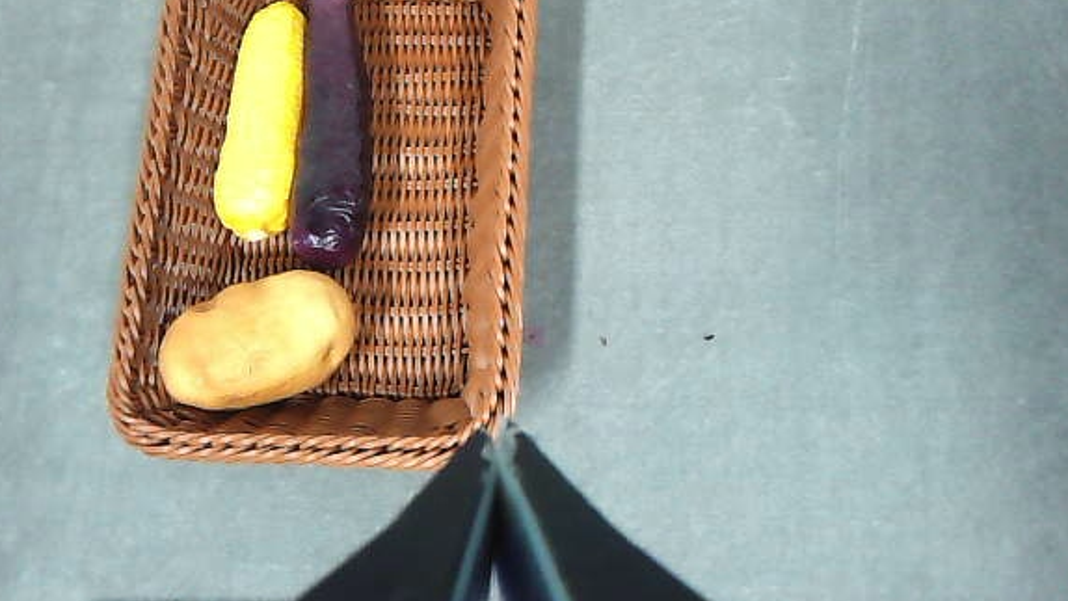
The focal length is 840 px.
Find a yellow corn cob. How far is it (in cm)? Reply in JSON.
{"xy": [261, 120], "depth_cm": 42.8}
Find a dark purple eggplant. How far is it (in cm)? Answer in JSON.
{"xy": [330, 121], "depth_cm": 42.5}
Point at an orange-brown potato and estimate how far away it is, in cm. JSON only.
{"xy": [255, 341], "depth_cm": 38.3}
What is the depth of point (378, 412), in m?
0.409
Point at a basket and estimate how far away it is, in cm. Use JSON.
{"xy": [503, 121], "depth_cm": 40.5}
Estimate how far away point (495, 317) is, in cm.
37.9
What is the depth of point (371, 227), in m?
0.448
